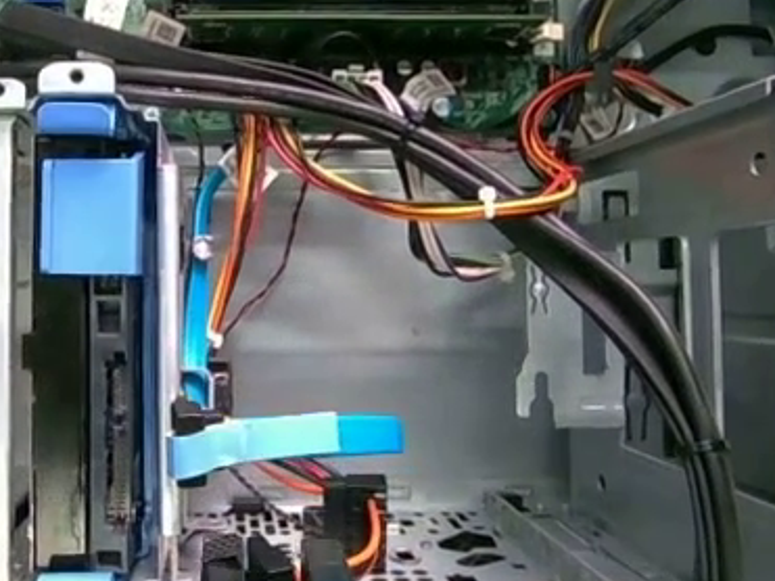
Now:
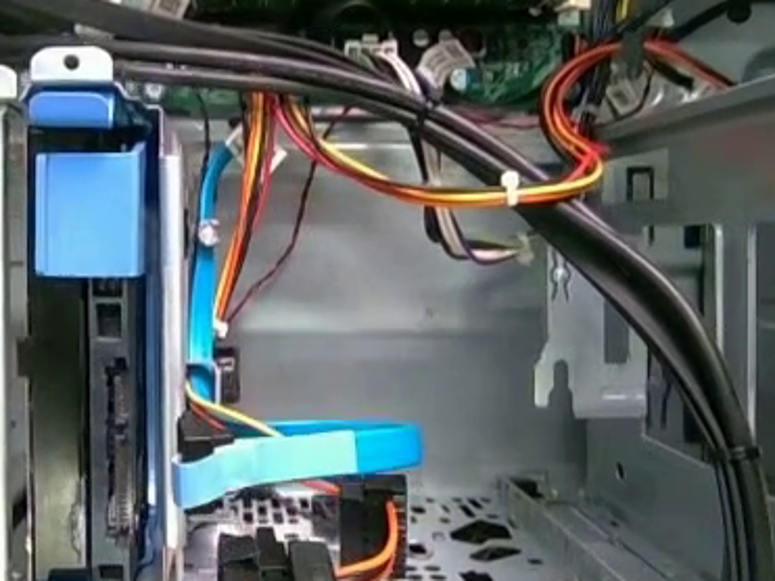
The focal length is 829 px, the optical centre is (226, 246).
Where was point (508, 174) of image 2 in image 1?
[485, 189]
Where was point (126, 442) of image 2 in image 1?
[124, 433]
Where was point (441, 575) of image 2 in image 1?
[428, 578]
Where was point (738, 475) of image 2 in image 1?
[705, 466]
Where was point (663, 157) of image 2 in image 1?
[634, 178]
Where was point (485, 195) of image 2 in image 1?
[464, 208]
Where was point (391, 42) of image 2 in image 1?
[376, 71]
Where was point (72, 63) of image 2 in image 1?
[77, 77]
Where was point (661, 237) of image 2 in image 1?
[637, 257]
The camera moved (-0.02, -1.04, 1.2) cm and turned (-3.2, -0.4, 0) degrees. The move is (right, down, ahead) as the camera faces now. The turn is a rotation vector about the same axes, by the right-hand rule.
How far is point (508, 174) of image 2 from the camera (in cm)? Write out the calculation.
Match in image 1: (485, 189)
Lens distortion: small
Without the rotation = (485, 189) rotated by (3.2, 0.4, 0) degrees = (493, 142)
Shift in y = 142 - 174 = -32 px
Pixels from centre = 142 - 246 = -104 px
Depth = (focal length × move down - pixels from centre × move ahead) / shift = (829 × (-1.04) - (-104) × 1.2) / (-32) = (-862.16 - (-124.8)) / (-32) = -737.36 / (-32) = 23.0 cm
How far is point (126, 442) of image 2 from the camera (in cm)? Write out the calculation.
Match in image 1: (124, 433)
Lens distortion: small
Without the rotation = (124, 433) rotated by (3.2, 0.4, 0) degrees = (131, 385)
Shift in y = 385 - 442 = -57 px
Pixels from centre = 385 - 246 = 139 px
Depth = (focal length × move down - pixels from centre × move ahead) / shift = (829 × (-1.04) - 139 × 1.2) / (-57) = (-862.16 - 166.8) / (-57) = -1028.96 / (-57) = 18.1 cm
